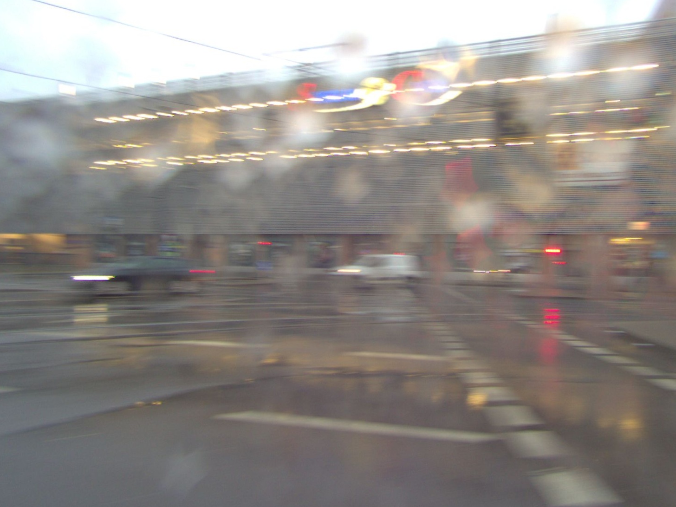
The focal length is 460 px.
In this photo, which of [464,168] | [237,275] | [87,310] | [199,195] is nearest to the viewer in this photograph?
[87,310]

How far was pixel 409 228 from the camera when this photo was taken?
48.6 metres

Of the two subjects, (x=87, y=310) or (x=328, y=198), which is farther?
(x=328, y=198)

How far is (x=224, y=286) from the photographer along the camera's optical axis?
26.5 m

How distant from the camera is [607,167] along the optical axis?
136 feet

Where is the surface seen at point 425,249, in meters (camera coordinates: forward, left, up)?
(48.28, -9.44, 0.41)

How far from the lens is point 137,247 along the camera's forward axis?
2443 inches

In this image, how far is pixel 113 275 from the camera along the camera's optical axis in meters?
17.0

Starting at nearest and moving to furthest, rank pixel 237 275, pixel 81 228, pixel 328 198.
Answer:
pixel 237 275 < pixel 328 198 < pixel 81 228

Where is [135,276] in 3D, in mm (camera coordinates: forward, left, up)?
(17392, 7488, -845)

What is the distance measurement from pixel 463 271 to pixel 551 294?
27123 millimetres

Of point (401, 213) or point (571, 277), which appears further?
point (401, 213)

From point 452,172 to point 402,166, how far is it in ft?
17.3

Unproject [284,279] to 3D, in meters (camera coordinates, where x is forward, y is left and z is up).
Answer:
(27.11, 3.08, -1.46)

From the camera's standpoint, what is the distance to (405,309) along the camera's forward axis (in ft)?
82.9

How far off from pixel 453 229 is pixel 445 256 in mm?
2870

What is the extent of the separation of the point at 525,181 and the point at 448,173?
24.8 ft

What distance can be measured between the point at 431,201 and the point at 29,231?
61.6m

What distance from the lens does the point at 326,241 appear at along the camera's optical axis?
52.4 meters

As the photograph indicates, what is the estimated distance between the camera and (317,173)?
52306 mm

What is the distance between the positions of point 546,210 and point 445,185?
10.2 m

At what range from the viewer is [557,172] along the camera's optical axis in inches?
1698
